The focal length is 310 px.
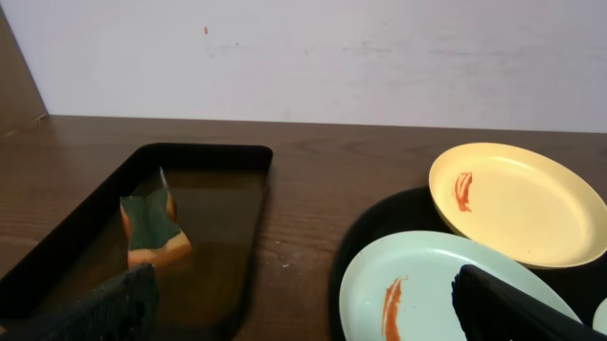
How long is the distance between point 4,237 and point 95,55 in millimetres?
347

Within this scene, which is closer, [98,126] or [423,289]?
[423,289]

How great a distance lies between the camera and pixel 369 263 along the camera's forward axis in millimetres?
291

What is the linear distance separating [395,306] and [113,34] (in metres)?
0.587

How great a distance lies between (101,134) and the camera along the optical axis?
54.9cm

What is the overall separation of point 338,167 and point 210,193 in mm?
187

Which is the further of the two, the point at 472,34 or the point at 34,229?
the point at 472,34

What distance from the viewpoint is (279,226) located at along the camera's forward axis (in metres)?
0.354

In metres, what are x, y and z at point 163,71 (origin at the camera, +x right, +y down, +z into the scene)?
(-0.250, -0.176, 0.553)

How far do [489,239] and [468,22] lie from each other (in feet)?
1.191

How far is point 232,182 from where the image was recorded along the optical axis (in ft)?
1.386

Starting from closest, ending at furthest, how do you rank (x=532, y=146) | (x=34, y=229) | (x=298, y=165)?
(x=34, y=229)
(x=298, y=165)
(x=532, y=146)

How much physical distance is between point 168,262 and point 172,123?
36.5 centimetres

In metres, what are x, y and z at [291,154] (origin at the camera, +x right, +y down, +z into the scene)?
(-0.019, -0.025, 0.494)

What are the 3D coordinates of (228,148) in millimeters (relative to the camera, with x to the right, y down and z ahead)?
(-104, -30, 432)

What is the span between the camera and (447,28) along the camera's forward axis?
0.500 metres

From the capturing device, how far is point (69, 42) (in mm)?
531

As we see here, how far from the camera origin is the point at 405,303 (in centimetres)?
26.4

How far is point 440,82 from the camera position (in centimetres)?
54.7

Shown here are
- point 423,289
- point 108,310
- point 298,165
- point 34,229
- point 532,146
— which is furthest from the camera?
point 532,146

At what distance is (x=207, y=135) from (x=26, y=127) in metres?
0.339

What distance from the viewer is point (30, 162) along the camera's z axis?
464 millimetres
